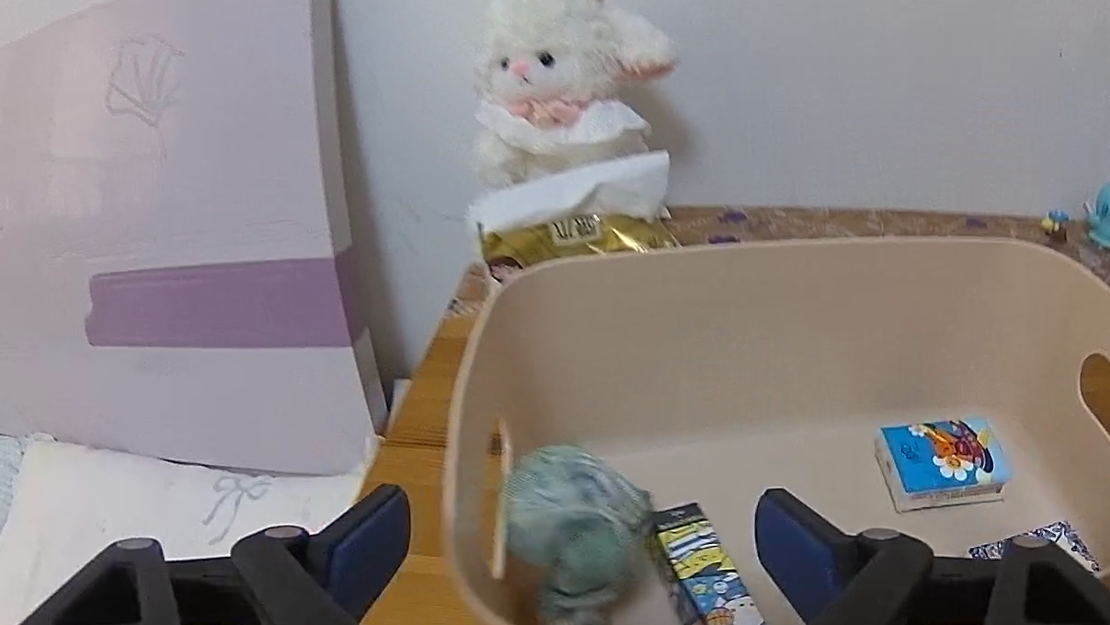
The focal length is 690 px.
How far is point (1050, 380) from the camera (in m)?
0.31
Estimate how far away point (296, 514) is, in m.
0.67
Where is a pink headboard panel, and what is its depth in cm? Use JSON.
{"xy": [107, 228], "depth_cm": 61.0}
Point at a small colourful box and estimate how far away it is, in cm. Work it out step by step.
Position in the image: (709, 587)
Edge pixels: (672, 601), (734, 566)
Size in the image = sqrt((734 - 672)^2 + (601 - 566)^2) = 71 px
Physical size ≈ 3.0 cm
Depth = focal length * physical size / size in the image = 690 * 3.0 / 71 = 29.2 cm
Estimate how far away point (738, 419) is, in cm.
35.8
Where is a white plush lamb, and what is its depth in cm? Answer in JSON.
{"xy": [561, 99], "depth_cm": 49.7}
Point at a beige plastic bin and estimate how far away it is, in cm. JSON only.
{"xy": [768, 275], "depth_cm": 31.8}
